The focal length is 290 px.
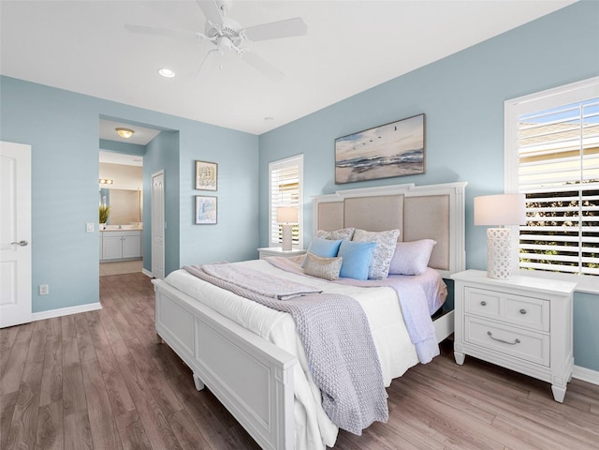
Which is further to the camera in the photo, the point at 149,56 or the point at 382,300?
the point at 149,56

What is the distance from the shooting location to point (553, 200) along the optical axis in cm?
233

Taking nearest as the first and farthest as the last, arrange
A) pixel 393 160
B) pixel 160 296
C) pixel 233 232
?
1. pixel 160 296
2. pixel 393 160
3. pixel 233 232

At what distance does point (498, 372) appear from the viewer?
232 centimetres

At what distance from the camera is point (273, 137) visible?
520 cm

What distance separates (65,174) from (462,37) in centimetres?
469

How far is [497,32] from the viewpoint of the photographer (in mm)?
2533

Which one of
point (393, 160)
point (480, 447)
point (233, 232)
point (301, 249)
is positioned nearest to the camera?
point (480, 447)

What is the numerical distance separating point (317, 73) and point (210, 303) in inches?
103

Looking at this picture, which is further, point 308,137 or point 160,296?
point 308,137

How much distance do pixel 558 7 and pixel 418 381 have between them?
9.92 feet

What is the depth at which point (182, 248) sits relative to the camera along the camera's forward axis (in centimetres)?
471

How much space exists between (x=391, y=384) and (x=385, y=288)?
28.6 inches

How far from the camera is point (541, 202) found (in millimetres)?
2387

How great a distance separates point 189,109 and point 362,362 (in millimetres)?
4095

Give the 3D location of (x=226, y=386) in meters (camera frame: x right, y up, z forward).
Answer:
(-0.44, -0.97, 1.76)

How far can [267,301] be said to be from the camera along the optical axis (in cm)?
179

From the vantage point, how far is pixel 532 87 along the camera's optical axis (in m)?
2.41

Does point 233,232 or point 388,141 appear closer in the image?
point 388,141

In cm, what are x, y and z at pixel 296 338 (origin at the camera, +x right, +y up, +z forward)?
(-2, -60, 154)

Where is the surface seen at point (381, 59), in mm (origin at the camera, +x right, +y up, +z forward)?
(818, 1651, 2938)

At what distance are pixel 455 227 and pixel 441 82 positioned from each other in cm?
147

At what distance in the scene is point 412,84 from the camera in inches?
126
